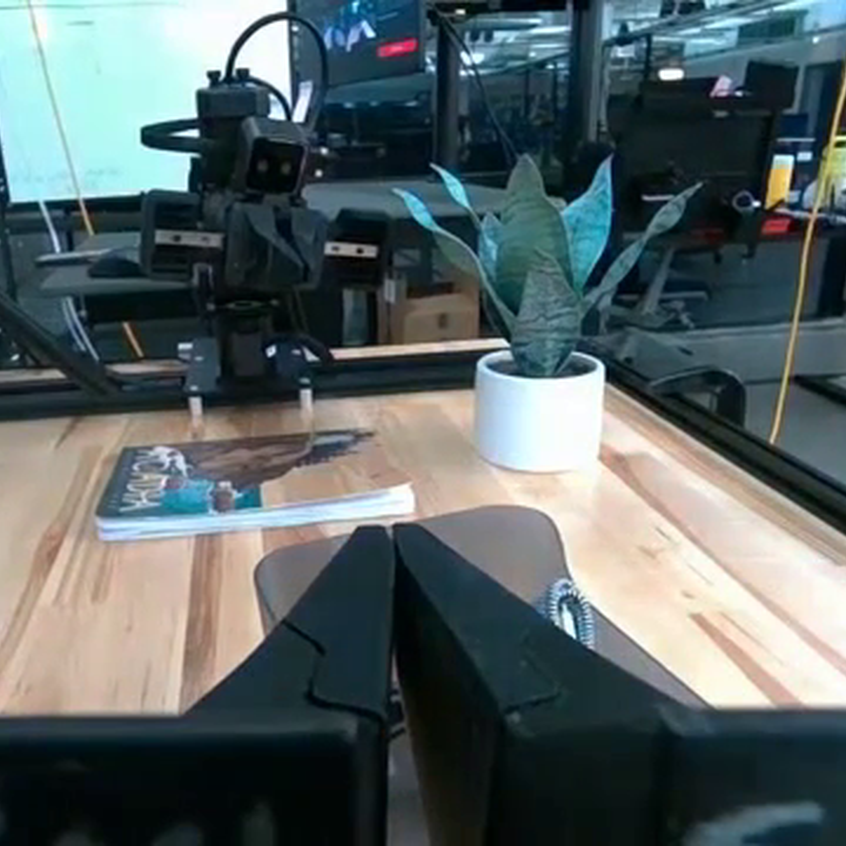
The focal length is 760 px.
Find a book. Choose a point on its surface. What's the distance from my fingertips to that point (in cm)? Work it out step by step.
Where the fingertips would meet: at (399, 549), depth ≈ 10.9 cm
Book: at (318, 478), depth ≈ 55.6 cm
Forward = object depth - fingertip depth = 55.6 - 10.9 = 44.7 cm
Right of the fingertips ≈ -1.6 cm
Down from the fingertips ≈ 2.4 cm
Distance = √(forward² + right² + down²) = √(44.7² + (-1.6)² + 2.4²) = 44.8 cm
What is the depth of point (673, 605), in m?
0.41
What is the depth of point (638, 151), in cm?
214.8
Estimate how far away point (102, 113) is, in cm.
286.2
